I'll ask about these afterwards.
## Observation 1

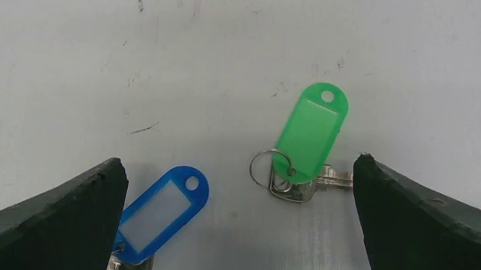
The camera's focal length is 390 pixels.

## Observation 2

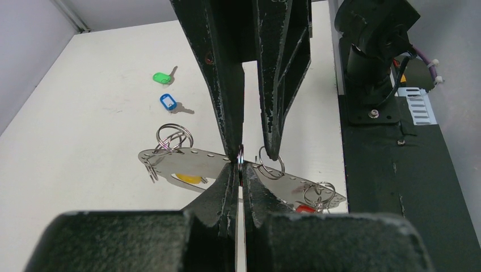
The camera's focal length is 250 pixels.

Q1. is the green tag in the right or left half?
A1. left

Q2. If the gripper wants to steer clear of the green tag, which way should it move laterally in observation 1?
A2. left

